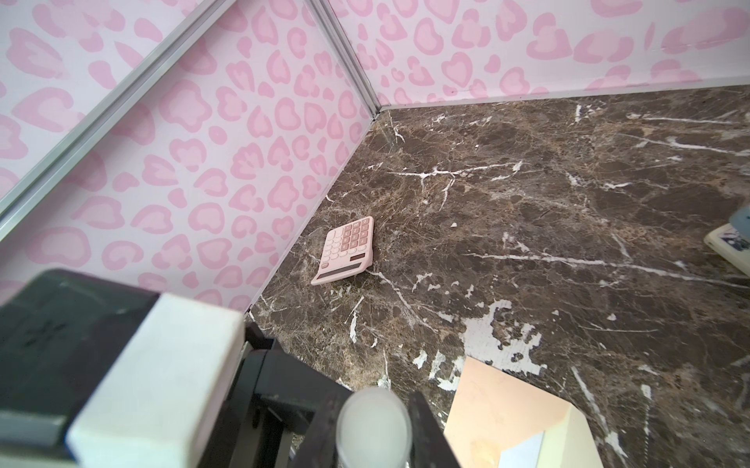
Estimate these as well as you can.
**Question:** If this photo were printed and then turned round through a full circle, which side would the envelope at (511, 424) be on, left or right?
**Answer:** right

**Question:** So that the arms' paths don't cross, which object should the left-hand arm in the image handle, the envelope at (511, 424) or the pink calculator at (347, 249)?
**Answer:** the pink calculator

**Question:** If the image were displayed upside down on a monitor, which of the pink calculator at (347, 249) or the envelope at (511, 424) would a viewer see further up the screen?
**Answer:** the envelope

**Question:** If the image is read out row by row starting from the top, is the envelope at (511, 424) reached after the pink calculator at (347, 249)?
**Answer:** yes

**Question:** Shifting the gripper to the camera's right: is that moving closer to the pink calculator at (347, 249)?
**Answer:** no

